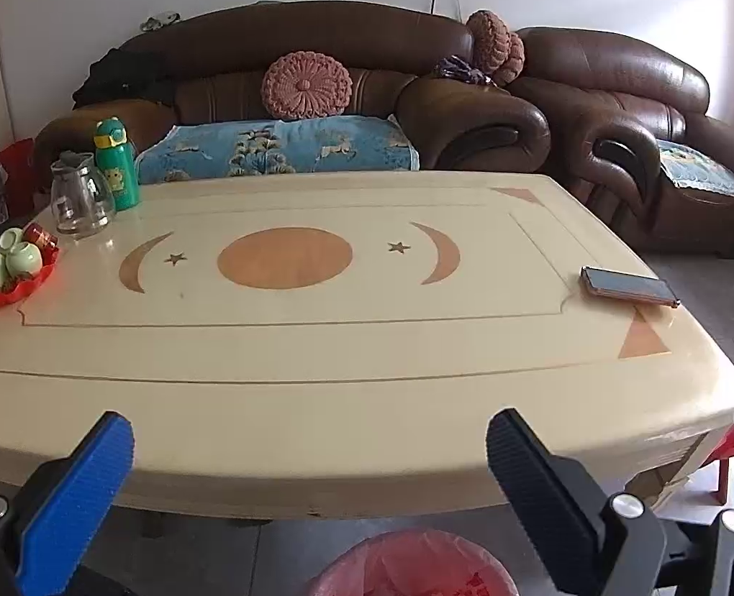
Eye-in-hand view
deeper of point (339, 291) and point (52, 193):
point (52, 193)
nearer of point (142, 228) and point (301, 95):
point (142, 228)
distance between point (52, 193) and point (216, 356):
56.6 centimetres
3D dist point (339, 291) to point (168, 50):
171.1 centimetres
point (155, 546) depth value:
68.9 centimetres
viewer distance to point (216, 356):
49.0 centimetres
depth to point (168, 50):
161.2 centimetres
